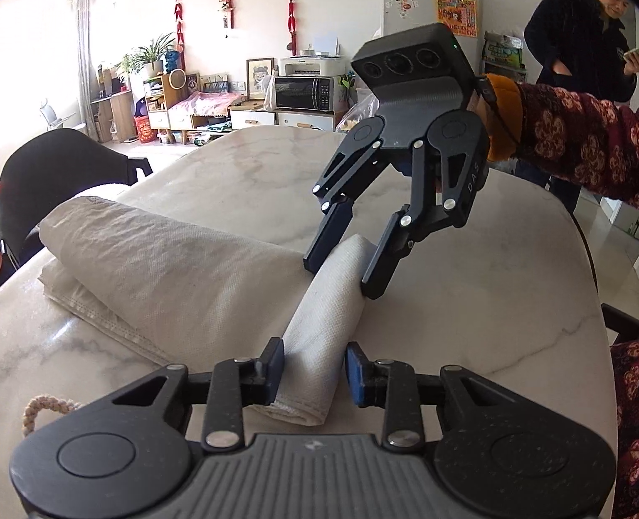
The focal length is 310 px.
> Please identify which of the surface at (280, 66) and the surface at (223, 79) is nearest the camera.
the surface at (280, 66)
> What's the camera depth reading for the surface at (465, 80)?
approximately 0.18 metres
> Let me know the depth of the surface at (314, 109).
approximately 2.04 metres
> The surface at (66, 158) is how far from the camera?
approximately 0.68 metres
> Depth comparison between the surface at (561, 254) and the surface at (232, 242): which is farther?
the surface at (561, 254)
